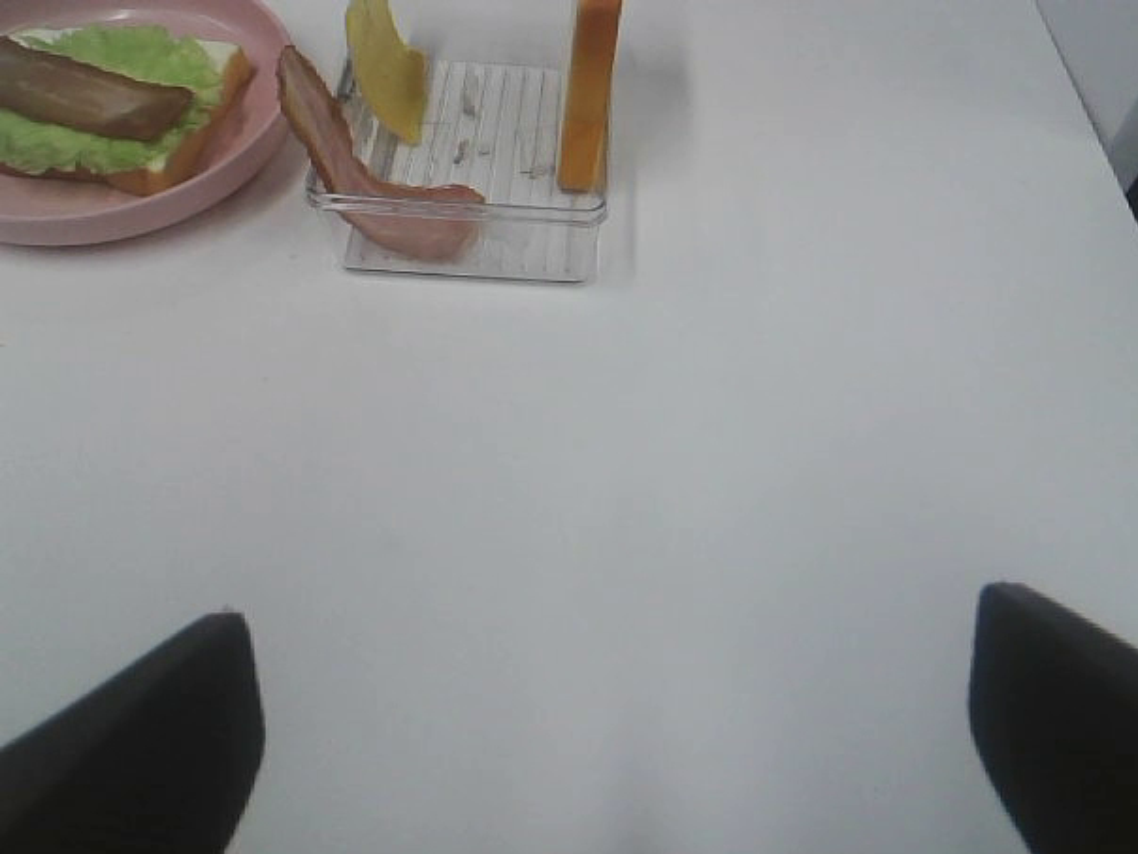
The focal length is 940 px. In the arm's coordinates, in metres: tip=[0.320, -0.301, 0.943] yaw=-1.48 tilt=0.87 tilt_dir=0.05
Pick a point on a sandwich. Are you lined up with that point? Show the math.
Sandwich: at (119, 104)
Spot straight below the gripper: (553, 833)
Gap right in the image ≈ -0.217 m
Gap up in the image ≈ 0.324 m
Image right, in the arm's axes = (cos(yaw), sin(yaw)) = (cos(-1.48), sin(-1.48)) = (0.091, -0.996)
Image up, in the arm's axes = (-sin(yaw), cos(yaw)) = (0.996, 0.091)
Move = gap right × image right + gap up × image up = -0.217 × (0.091, -0.996) + 0.324 × (0.996, 0.091) = (0.303, 0.246) m
New position = tip + move = (0.320, -0.301) + (0.303, 0.246) = (0.623, -0.055) m
Distance to move = √(0.303² + 0.246²) = 0.390 m
Lined up (within 0.02 m)? 0.390 ≥ 0.02, so no
